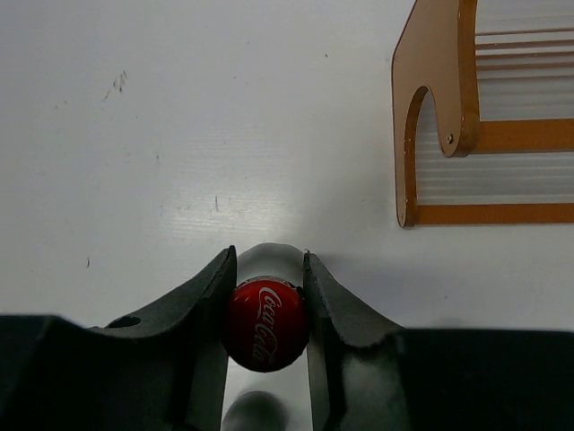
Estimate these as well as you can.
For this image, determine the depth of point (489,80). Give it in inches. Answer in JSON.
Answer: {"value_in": 14.9}
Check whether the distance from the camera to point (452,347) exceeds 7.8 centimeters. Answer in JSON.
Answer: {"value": false}
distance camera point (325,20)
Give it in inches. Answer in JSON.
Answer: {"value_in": 15.8}
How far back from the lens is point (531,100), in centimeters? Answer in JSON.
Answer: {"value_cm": 37.4}
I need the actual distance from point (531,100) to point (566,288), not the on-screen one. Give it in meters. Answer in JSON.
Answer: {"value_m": 0.203}
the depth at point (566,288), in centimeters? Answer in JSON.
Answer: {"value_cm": 36.1}
